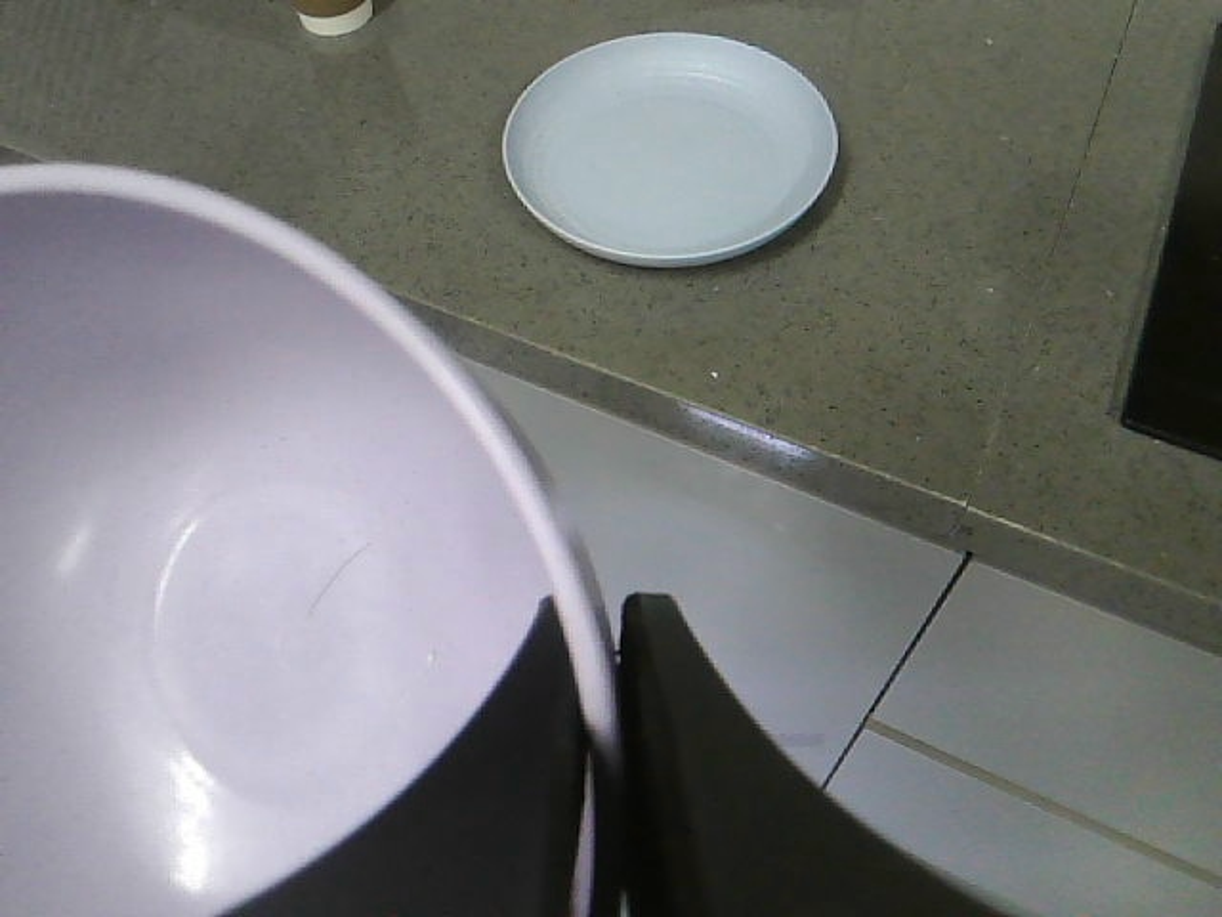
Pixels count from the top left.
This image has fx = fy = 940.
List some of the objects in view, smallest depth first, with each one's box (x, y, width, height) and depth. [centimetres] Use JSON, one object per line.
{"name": "black cooktop", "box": [1121, 27, 101, 431], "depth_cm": 52.7}
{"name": "white plate", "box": [502, 32, 336, 235], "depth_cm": 65.8}

